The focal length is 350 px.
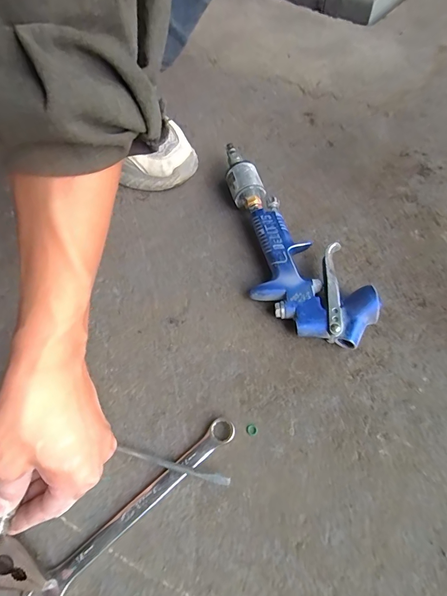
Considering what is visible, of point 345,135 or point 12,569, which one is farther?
point 345,135

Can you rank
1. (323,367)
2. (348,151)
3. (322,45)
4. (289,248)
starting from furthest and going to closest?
(322,45) > (348,151) > (289,248) > (323,367)

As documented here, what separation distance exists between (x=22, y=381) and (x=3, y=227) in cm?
29.6

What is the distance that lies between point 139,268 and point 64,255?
18.6 centimetres

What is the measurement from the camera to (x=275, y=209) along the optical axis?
39.0 cm

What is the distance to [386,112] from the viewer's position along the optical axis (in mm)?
516

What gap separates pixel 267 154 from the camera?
473mm

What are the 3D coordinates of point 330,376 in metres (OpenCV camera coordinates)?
(0.098, 0.072, 0.320)

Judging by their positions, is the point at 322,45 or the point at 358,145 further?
the point at 322,45

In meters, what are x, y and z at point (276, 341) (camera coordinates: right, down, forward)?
(0.052, 0.043, 0.341)

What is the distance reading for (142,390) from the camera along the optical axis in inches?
12.65

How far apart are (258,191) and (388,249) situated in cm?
15.7

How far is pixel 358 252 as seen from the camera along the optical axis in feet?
1.266

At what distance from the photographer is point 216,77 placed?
1.911ft

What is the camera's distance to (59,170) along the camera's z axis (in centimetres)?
19.7

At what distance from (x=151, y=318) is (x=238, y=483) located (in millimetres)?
173

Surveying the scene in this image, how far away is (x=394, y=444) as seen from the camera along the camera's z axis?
0.288 m

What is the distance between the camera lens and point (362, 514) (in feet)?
0.863

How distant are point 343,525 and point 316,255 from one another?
0.823 ft

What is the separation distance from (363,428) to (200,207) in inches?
11.79

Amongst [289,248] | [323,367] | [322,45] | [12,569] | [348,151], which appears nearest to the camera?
[12,569]

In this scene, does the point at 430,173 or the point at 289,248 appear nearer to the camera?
the point at 289,248

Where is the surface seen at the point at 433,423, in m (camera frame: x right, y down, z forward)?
(0.179, 0.107, 0.295)
